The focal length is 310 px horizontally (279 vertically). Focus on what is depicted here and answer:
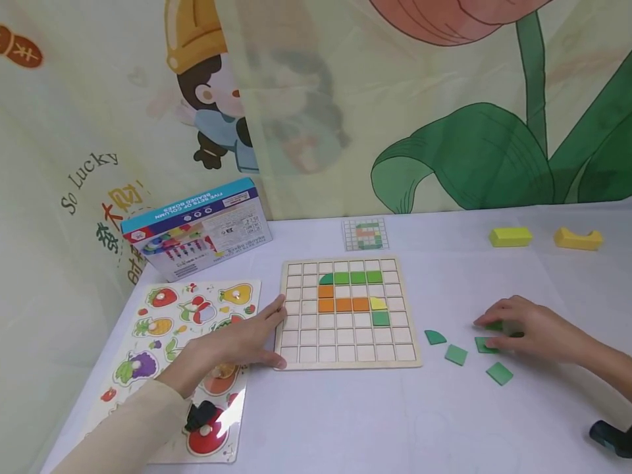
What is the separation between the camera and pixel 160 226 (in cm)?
49.5

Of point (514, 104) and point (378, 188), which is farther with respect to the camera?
point (378, 188)

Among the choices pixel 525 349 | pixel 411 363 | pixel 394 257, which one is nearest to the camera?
pixel 525 349

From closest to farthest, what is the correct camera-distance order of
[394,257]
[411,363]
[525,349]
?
[525,349] → [411,363] → [394,257]

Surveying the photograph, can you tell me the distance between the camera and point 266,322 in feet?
1.504

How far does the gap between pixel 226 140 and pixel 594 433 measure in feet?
2.208

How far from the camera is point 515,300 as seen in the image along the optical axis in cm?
45.2

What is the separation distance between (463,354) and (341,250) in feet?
0.927

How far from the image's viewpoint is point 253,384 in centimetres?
45.1

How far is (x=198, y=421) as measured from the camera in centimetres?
38.3

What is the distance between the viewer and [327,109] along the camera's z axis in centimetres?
48.7

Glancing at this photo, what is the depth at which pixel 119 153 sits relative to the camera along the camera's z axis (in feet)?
1.986

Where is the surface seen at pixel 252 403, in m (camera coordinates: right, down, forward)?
(-0.089, 0.260, 0.433)

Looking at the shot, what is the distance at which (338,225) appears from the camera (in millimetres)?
663

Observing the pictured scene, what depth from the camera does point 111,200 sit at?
0.663m

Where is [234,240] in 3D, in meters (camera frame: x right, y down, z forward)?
(-0.156, 0.007, 0.596)

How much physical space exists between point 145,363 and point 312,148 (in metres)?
0.476

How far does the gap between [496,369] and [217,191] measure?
1.700 feet

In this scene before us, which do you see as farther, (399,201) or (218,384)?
(399,201)

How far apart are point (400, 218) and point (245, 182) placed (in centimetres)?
33.2

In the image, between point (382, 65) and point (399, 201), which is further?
point (399, 201)

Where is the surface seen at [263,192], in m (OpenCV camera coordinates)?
(-0.107, -0.101, 0.627)

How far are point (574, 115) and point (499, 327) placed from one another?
1.281 feet
